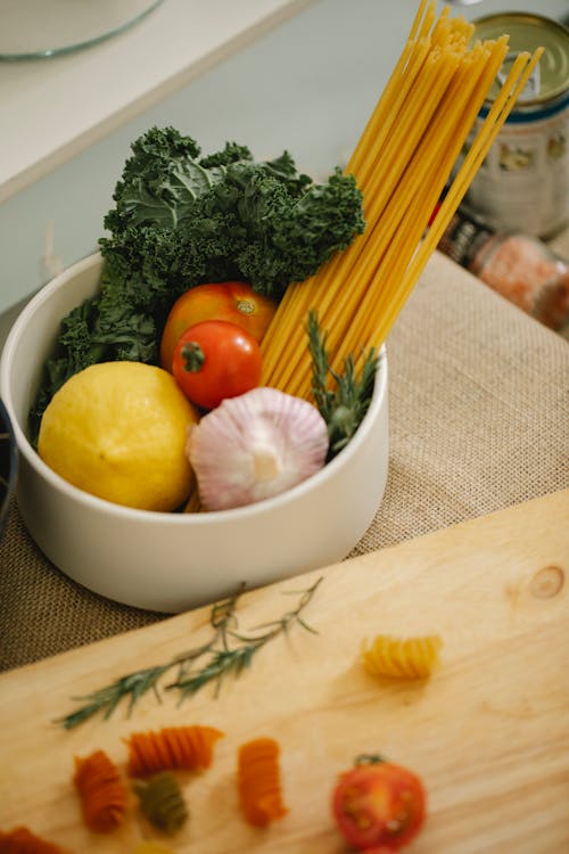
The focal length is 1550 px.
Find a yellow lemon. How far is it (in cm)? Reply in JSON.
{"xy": [121, 435], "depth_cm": 63.9}
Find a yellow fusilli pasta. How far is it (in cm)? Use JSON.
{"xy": [402, 656], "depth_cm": 61.7}
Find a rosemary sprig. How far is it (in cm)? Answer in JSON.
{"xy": [188, 660], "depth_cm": 63.4}
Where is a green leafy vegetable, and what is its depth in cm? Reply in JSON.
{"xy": [196, 244], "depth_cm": 69.1}
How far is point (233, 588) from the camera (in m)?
0.660
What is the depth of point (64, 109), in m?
0.783
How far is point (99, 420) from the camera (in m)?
0.641
